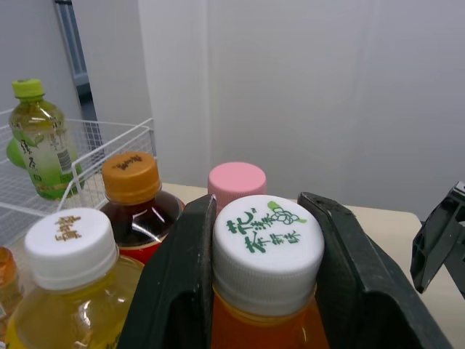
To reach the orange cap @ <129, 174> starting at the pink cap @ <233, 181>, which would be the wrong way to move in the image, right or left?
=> right
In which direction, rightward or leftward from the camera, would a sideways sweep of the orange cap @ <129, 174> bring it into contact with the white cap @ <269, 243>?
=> rightward
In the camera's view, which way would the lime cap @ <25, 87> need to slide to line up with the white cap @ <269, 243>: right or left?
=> right
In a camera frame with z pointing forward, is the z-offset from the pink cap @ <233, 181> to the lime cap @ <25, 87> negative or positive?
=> positive
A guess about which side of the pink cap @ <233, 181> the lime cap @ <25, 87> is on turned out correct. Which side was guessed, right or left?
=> left
